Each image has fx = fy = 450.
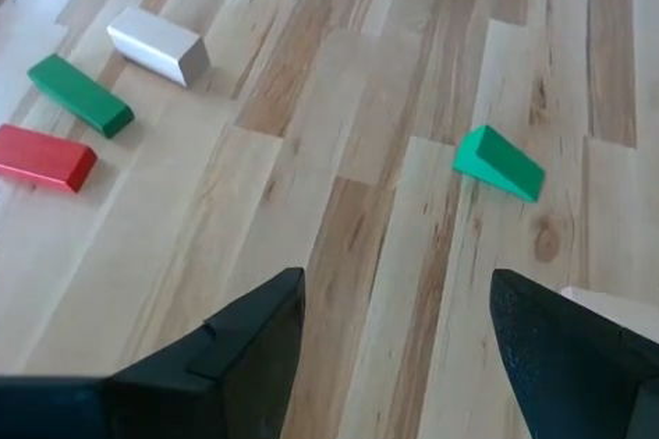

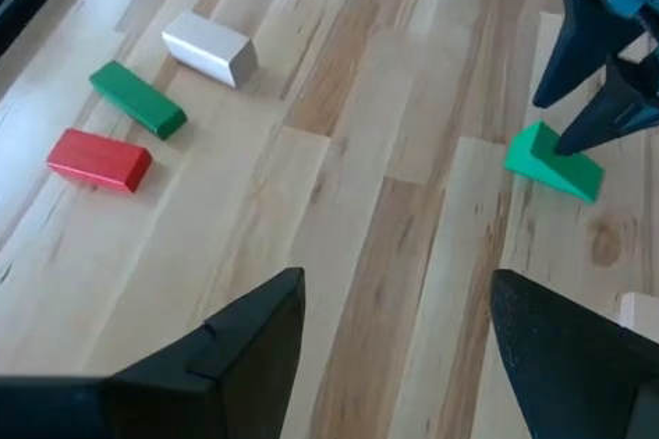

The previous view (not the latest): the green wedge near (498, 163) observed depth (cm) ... 31.6
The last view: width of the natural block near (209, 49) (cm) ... 3.8
